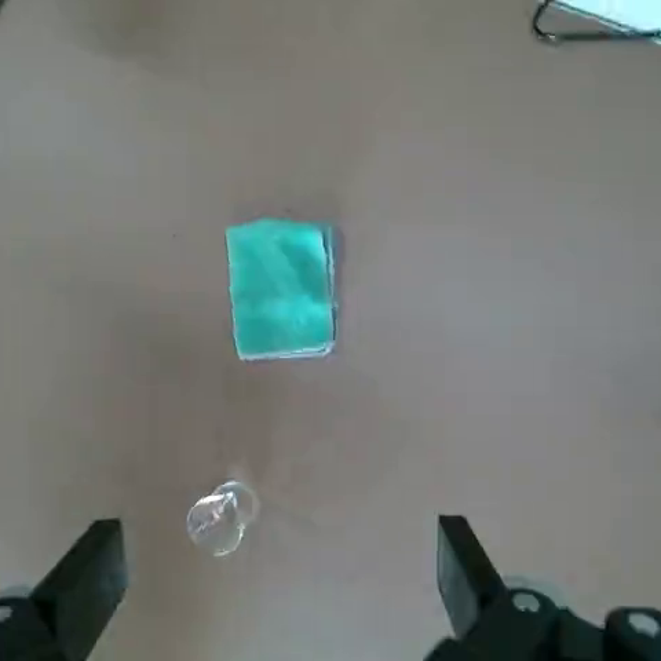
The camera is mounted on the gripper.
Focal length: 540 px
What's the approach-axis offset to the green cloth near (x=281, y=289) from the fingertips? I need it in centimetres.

43.2 cm.

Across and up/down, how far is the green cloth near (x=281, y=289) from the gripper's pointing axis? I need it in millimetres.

29 mm left and 52 mm up.

